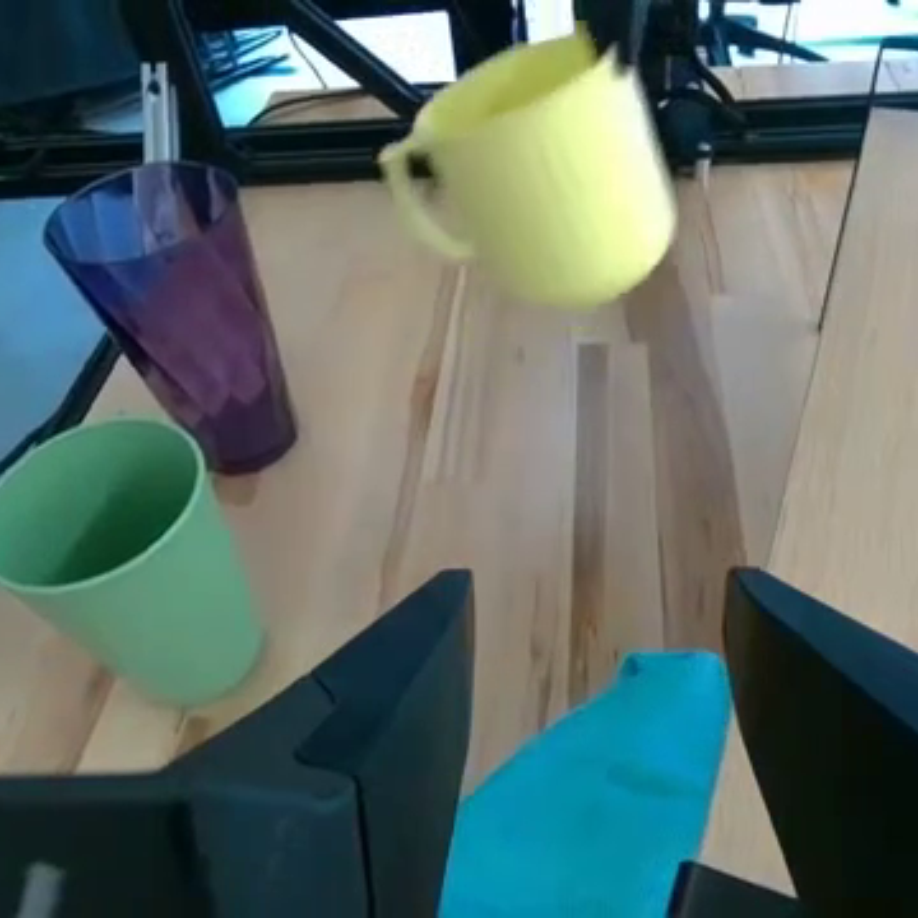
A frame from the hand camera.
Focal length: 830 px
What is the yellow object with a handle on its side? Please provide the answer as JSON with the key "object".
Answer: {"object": "mug"}
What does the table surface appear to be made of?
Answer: The table surface appears to be made of wood.
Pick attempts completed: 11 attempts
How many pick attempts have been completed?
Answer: A total of 11 pick attempts have been completed.
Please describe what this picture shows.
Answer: The picture shows a wooden work surface with several colourful drinking vessels and a bright blue piece of fabric, viewed from above a pair of dark gripper jaws.
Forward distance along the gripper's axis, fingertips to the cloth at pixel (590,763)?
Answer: 6.3 in
